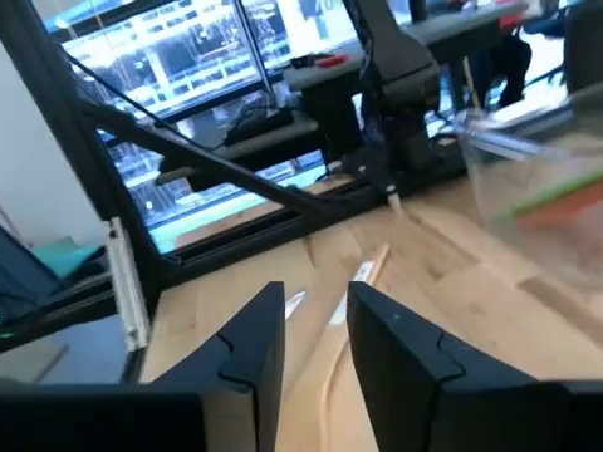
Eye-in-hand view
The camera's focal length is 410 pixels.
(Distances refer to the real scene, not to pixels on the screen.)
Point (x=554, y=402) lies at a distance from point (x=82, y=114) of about 47.6 centimetres.
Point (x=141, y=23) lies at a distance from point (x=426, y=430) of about 364.0 centimetres.
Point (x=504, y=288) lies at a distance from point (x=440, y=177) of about 22.1 centimetres.
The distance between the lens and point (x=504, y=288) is 31.3 centimetres.
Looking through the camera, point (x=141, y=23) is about 307.9 centimetres away.
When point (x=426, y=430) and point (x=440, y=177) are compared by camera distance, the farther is point (x=440, y=177).
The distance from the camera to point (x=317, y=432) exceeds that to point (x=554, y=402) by 20.5 centimetres.
